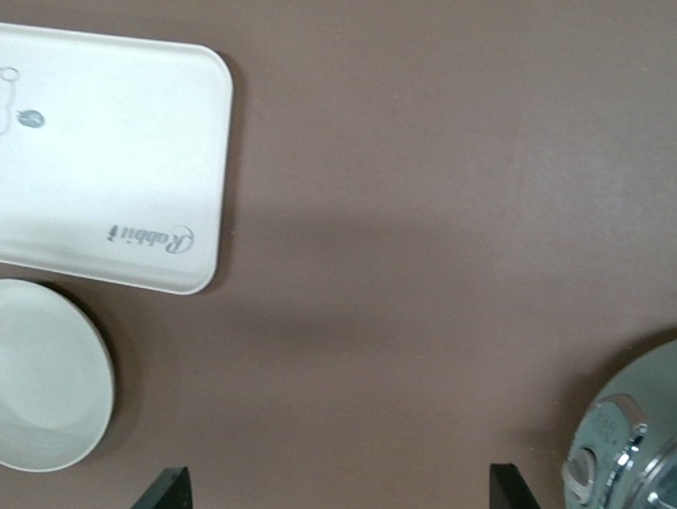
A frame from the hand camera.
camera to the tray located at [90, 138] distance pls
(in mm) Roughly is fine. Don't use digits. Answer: Four hundred sixty-eight millimetres.
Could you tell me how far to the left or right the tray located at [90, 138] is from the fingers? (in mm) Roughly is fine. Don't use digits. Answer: Left by two hundred fifty-one millimetres.
